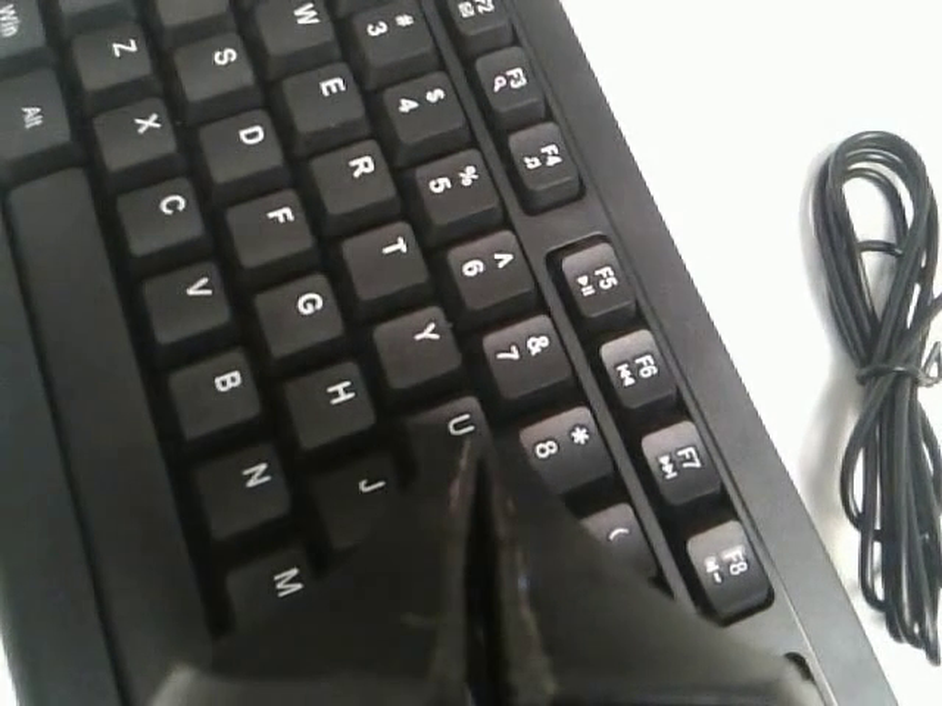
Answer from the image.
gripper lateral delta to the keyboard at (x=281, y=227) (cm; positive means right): -4
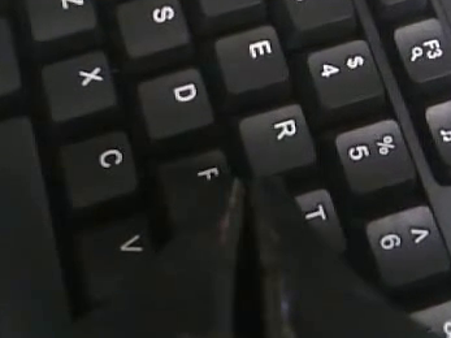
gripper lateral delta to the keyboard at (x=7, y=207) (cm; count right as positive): -5
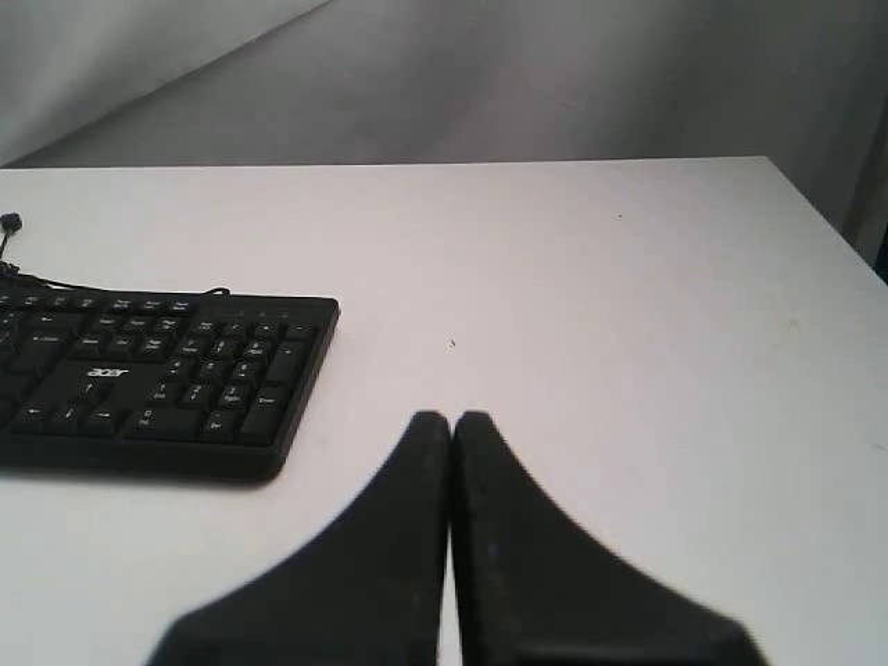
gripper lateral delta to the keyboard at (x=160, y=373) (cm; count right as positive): -15
